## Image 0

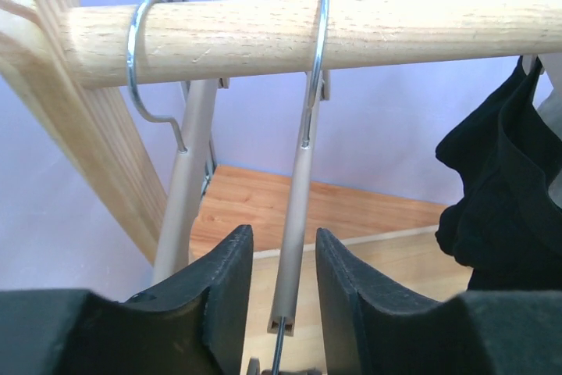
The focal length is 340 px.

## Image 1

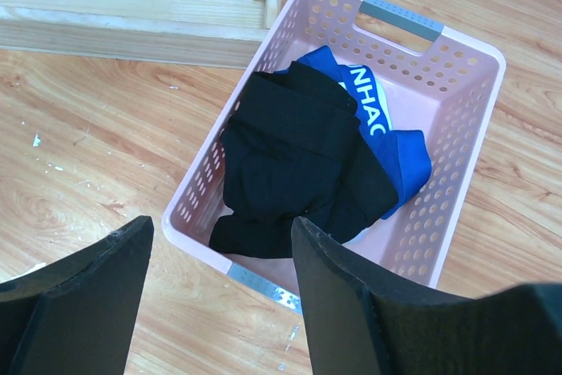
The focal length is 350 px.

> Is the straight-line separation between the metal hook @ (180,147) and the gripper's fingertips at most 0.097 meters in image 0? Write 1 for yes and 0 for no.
1
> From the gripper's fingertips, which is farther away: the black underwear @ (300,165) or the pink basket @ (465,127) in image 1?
the pink basket
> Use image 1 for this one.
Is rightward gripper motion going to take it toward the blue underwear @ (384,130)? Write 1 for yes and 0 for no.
1
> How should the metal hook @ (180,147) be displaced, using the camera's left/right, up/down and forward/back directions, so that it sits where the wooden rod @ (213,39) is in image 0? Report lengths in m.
right 0.027 meters, up 0.032 meters and back 0.052 meters
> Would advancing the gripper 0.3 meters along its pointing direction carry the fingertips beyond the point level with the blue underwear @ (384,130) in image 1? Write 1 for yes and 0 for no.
1
